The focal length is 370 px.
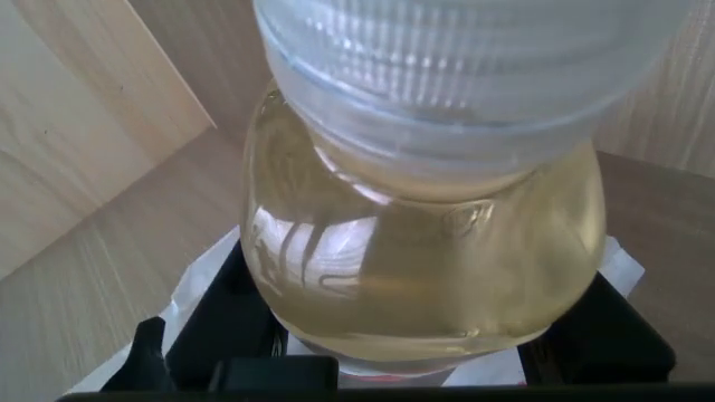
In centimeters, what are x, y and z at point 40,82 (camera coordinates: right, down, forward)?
(-34.6, -13.0, 39.2)

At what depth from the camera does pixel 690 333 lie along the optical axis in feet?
0.639

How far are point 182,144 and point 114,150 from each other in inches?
3.30

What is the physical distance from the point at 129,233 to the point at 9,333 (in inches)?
5.33

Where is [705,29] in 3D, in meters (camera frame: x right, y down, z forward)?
(0.191, -0.094, 0.197)

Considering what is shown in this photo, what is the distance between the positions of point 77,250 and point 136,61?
0.777 feet

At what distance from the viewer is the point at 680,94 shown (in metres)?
0.223

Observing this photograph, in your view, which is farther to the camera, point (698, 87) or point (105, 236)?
point (105, 236)

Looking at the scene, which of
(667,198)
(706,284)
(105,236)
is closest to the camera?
(706,284)

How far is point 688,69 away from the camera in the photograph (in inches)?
8.39

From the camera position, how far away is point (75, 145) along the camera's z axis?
0.433 m

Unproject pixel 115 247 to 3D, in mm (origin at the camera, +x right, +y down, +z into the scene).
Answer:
(-267, 52, 398)

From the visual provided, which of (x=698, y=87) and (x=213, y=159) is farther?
(x=213, y=159)

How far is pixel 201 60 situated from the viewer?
46.9 cm

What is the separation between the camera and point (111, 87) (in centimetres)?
43.3

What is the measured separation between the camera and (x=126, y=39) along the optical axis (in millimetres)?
426

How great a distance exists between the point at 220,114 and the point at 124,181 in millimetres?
156

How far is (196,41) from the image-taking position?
456mm

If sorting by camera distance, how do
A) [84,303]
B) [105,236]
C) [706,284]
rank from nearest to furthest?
[706,284] < [84,303] < [105,236]

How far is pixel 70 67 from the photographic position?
40.4 centimetres

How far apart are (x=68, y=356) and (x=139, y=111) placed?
29.6 centimetres

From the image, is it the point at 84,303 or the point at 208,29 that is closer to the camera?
the point at 84,303

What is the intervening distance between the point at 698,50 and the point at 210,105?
1.625ft
